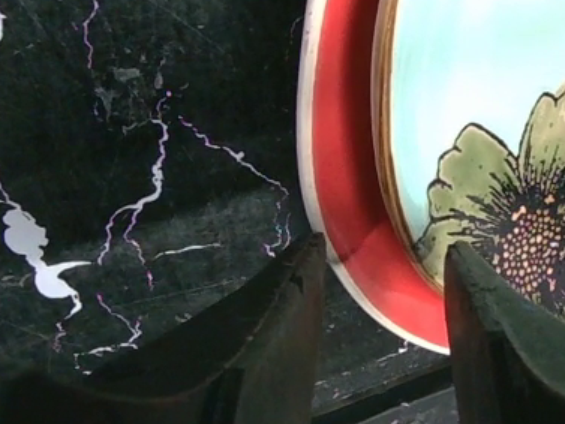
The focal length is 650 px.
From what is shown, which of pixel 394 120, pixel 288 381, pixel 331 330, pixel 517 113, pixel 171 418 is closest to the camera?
pixel 171 418

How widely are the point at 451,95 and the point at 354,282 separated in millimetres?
51

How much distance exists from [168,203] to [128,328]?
0.041m

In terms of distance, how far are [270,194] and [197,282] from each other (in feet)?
0.107

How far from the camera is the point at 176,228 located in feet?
0.561

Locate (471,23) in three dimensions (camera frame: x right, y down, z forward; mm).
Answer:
(39, -39, 127)

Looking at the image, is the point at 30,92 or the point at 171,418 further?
the point at 30,92

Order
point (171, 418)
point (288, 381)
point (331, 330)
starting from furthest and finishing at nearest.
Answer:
point (331, 330) > point (288, 381) > point (171, 418)

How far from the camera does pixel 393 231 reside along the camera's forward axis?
5.98 inches

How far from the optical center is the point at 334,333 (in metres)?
0.212

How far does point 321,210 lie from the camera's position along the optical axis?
0.142 metres

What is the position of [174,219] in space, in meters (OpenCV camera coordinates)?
(-0.026, 0.002, 0.169)

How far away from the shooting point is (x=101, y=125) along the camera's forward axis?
0.490 feet

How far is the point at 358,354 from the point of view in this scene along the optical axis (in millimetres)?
223

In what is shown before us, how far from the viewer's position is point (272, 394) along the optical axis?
8.7 cm

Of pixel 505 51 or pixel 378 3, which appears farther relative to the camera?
pixel 505 51

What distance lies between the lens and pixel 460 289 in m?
0.110

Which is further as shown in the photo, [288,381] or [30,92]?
[30,92]

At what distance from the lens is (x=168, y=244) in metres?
0.173

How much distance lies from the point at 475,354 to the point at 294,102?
0.087 m

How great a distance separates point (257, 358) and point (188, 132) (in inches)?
3.32

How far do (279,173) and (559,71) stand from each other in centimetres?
7.5

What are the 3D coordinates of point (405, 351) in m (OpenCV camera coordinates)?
(0.045, 0.050, 0.232)
